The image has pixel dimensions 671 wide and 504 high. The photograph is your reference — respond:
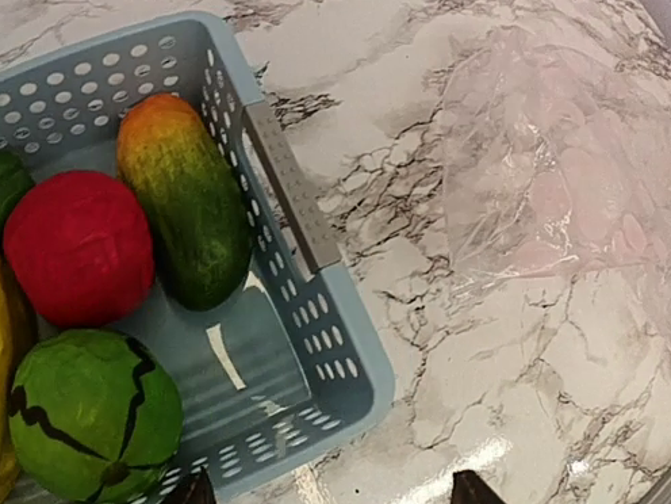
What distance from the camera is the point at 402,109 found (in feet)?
1.037

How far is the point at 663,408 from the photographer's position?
1.024 ft

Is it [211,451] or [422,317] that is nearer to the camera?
[211,451]

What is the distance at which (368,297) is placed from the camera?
27.0 centimetres

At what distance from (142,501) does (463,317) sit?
0.213m

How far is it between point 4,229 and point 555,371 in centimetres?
34.3

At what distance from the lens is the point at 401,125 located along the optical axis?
311mm

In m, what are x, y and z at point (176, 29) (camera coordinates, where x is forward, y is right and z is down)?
(0.199, -0.078, -0.110)

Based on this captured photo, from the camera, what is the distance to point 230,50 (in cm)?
19.6

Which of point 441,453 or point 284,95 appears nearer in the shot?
point 441,453

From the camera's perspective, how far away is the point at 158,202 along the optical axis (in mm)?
204

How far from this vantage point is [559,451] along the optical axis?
0.275 metres

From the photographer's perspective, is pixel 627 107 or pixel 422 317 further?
pixel 627 107

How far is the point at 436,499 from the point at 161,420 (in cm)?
17.5

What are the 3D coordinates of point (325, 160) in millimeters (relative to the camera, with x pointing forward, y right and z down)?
(288, -6, -58)

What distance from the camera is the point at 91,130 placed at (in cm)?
23.4
